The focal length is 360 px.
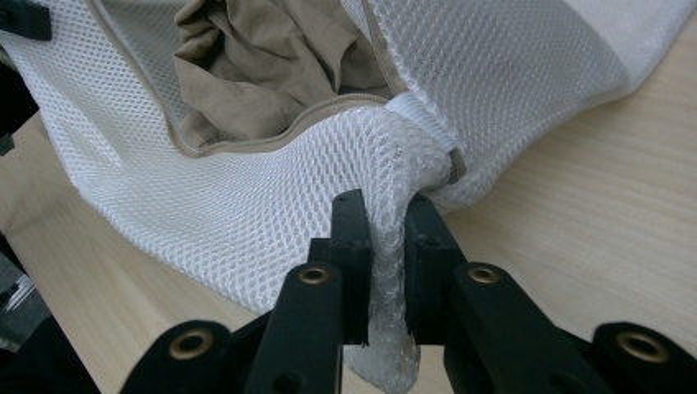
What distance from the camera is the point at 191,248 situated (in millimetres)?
141

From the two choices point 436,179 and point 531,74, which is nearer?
point 436,179

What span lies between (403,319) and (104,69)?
26.8cm

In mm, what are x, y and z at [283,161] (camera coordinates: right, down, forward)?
(-30, -16, 167)

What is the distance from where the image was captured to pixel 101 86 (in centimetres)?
24.4

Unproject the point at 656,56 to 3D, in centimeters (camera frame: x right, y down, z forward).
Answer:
(23.3, -10.6, 26.8)

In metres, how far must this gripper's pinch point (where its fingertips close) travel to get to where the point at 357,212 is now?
0.021

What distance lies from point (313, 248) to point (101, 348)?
0.319 metres

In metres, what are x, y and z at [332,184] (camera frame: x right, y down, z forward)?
(-0.006, -0.004, 0.132)

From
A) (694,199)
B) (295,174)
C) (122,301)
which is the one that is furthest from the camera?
(122,301)

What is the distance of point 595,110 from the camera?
0.881 ft

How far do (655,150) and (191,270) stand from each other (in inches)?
11.66

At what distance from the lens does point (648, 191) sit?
23.2cm

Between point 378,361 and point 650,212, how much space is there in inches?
9.04

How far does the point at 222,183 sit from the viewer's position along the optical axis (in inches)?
7.07

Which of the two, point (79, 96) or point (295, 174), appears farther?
point (79, 96)

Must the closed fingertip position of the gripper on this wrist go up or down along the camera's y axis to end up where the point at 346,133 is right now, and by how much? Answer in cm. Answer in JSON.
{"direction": "up", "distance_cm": 2.9}

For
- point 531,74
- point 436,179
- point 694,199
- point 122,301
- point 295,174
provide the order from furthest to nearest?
point 122,301
point 694,199
point 531,74
point 295,174
point 436,179

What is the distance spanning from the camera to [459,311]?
0.212ft

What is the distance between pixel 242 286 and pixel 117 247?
12.05 inches

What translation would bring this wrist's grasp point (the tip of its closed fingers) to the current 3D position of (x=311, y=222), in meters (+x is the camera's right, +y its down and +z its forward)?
(-0.022, 0.003, 0.018)

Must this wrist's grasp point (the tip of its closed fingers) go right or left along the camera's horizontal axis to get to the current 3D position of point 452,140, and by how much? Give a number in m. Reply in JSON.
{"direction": "right", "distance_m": 0.031}

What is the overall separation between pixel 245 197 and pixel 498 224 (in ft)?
0.581

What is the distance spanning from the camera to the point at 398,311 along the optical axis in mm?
90

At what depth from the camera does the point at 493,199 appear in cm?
26.1

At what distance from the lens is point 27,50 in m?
0.244

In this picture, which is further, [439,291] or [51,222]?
[51,222]
